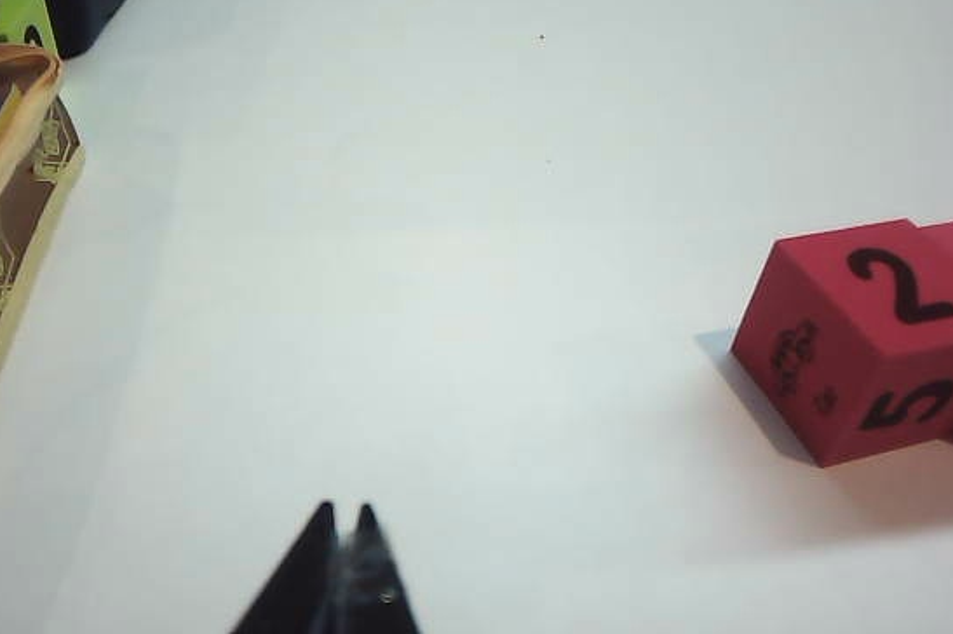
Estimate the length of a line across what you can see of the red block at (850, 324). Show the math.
Real span ≈ 6.8 cm
Endpoints: (835, 232), (873, 454)
Apparent span = √((873 - 835)² + (454 - 232)²) = 225 px
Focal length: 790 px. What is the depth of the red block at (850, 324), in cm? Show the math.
Depth = focal length × real span / apparent span = 790 × 6.8 / 225 = 23.9 cm
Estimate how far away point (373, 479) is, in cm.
23.2
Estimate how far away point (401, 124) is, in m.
0.39
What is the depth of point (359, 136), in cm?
37.8
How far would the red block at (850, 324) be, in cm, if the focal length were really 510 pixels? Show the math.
Depth = focal length × real span / apparent span = 510 × 6.8 / 225 = 15.4 cm
